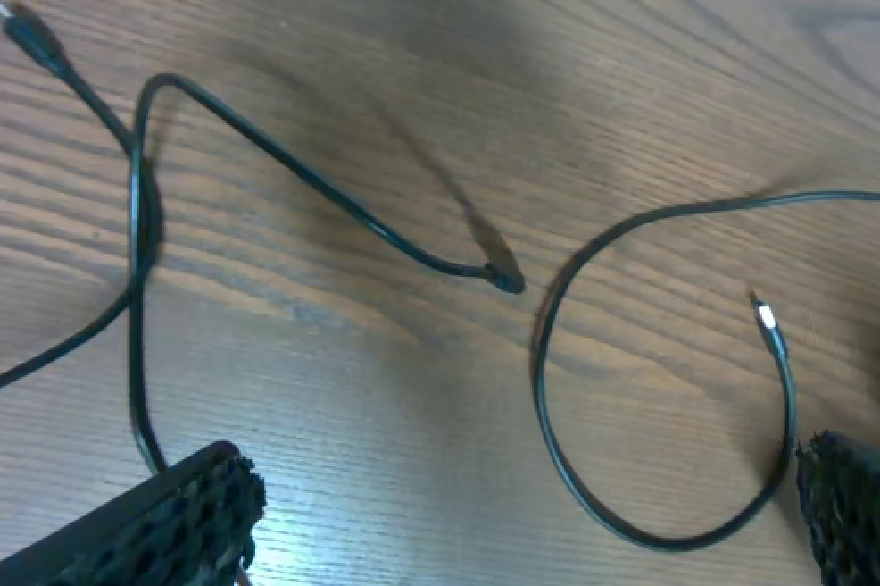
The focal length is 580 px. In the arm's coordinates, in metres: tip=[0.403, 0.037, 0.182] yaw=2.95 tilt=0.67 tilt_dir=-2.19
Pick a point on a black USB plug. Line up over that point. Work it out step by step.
Black USB plug: pixel (24, 25)
Going straight down, the gripper lands at: (397, 390)
Gap right in the image ~ -0.159 m
Gap up in the image ~ 0.148 m
Image right, in the arm's axes = (cos(yaw), sin(yaw)) = (cos(2.95), sin(2.95)) = (-0.982, 0.190)
Image up, in the arm's axes = (-sin(yaw), cos(yaw)) = (-0.190, -0.982)
Move = gap right * image right + gap up * image up = -0.159 * (-0.982, 0.190) + 0.148 * (-0.190, -0.982) = (0.128, -0.176) m
New position = tip + move = (0.403, 0.037) + (0.128, -0.176) = (0.531, -0.139) m
Distance to move = sqrt(0.128**2 + (-0.176)**2) = 0.218 m
Lined up before the move (within 0.02 m)? 0.218 >= 0.02, so no
